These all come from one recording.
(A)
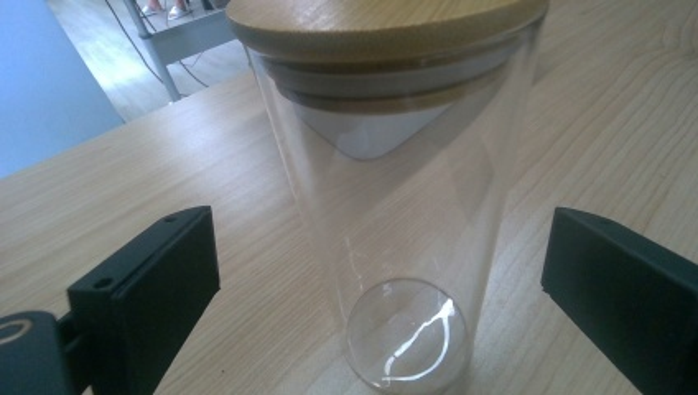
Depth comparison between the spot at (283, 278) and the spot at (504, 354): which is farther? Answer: the spot at (283, 278)
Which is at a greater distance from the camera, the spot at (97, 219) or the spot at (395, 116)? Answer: the spot at (97, 219)
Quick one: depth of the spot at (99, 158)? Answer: ~351 mm
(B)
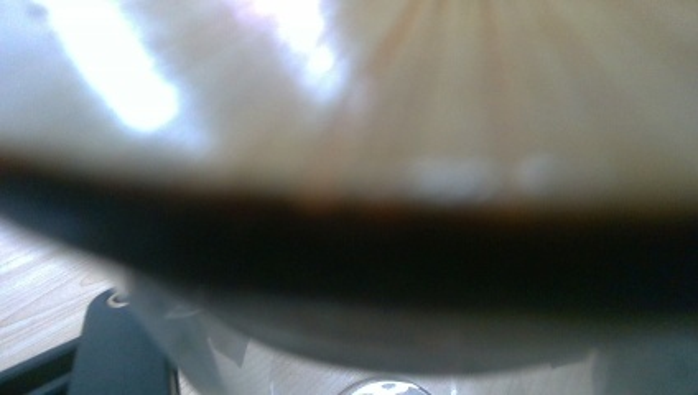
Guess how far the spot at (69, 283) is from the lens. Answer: ~203 mm
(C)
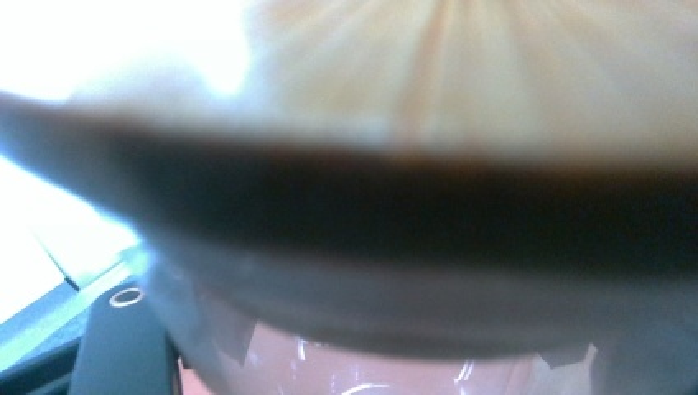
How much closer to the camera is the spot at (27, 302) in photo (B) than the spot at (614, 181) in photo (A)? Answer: 38 mm
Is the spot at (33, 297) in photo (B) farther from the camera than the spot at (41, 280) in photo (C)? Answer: nope
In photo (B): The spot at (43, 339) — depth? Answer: ~177 mm
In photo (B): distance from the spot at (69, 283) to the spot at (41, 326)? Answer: ~26 mm
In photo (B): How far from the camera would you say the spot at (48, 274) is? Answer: ~209 mm
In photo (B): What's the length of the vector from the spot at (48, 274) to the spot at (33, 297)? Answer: ~16 mm
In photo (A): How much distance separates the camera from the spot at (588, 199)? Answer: ~226 mm
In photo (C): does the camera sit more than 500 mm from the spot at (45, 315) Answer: yep
